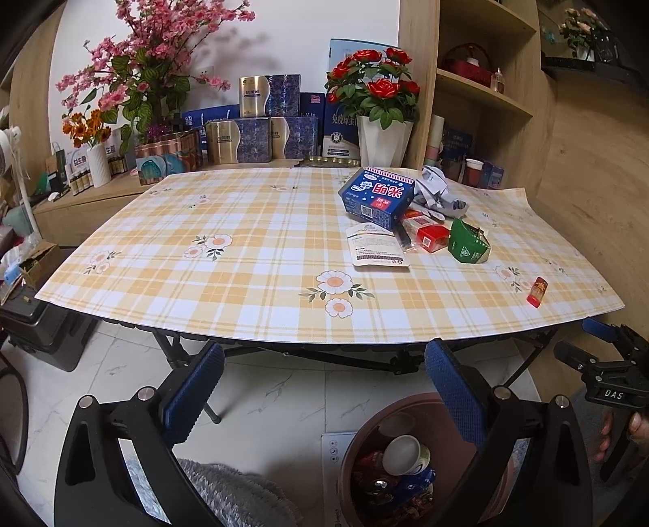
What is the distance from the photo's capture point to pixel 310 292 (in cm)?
25.5

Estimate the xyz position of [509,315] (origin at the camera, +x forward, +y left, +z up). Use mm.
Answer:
(237, -226, -56)

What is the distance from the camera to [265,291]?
0.252 meters

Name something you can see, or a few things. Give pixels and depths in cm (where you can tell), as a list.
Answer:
- white pouch [377, 250]: 30.0 cm
- blue box [377, 196]: 34.0 cm
- cup [406, 454]: 34.5 cm
- brown bin [365, 458]: 38.4 cm
- black case [41, 328]
- red box [428, 233]: 32.9 cm

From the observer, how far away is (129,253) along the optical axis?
0.287 m

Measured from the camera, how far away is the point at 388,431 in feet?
1.179

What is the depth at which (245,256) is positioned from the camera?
11.78 inches

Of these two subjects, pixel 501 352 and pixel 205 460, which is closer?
pixel 205 460

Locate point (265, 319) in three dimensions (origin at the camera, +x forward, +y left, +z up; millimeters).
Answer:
(221, 53, -45)

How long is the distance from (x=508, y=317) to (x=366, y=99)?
24.02 inches

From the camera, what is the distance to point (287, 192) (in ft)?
1.584

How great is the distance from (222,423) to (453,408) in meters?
0.666

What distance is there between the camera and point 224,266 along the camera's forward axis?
279mm

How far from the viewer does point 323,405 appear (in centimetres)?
61.4

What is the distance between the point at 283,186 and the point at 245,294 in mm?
339

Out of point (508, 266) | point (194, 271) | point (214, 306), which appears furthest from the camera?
point (508, 266)

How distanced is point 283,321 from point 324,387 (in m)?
0.527

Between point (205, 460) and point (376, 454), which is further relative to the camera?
point (205, 460)
